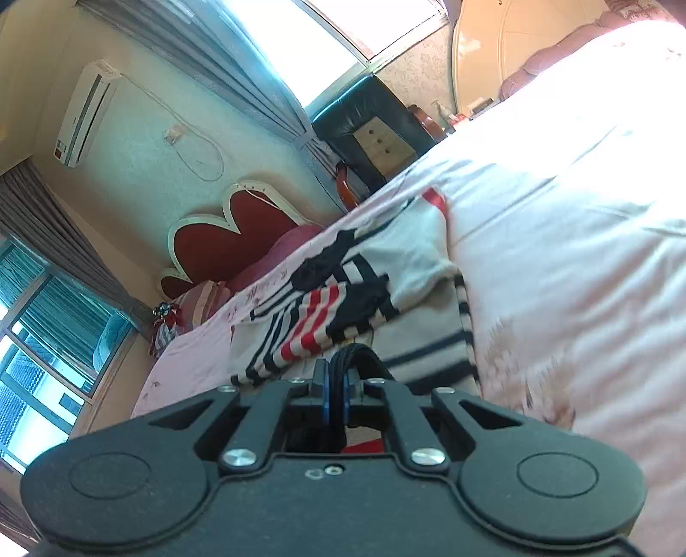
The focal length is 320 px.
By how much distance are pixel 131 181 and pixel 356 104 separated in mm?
1716

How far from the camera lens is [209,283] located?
2.075m

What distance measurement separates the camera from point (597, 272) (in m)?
0.192

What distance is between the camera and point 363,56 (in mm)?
1379

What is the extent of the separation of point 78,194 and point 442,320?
3.042 meters

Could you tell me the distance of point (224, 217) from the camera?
6.592 ft

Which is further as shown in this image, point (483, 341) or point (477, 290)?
point (477, 290)

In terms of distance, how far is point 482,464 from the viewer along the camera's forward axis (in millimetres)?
54

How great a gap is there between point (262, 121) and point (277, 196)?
0.503 metres

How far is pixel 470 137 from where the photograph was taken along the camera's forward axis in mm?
472

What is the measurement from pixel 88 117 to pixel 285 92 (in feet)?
4.728

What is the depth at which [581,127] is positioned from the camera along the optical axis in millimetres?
279

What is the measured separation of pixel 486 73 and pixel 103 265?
118.69 inches

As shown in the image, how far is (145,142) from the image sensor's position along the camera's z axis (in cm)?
173.4

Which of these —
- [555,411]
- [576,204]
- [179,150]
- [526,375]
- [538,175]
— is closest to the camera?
[555,411]

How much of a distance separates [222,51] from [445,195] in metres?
1.592

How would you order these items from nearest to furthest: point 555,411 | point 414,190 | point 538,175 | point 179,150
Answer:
point 555,411 → point 538,175 → point 414,190 → point 179,150

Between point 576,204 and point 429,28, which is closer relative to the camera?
point 576,204

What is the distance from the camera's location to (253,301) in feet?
2.439

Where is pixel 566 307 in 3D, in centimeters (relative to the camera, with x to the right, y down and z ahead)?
(17.8, 1.2, 20.2)

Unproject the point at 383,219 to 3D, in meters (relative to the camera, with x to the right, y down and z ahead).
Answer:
(0.077, -0.121, 0.514)

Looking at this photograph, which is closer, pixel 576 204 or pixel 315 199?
pixel 576 204

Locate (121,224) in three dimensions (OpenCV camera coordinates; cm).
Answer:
(-181.2, -57.6, 221.9)
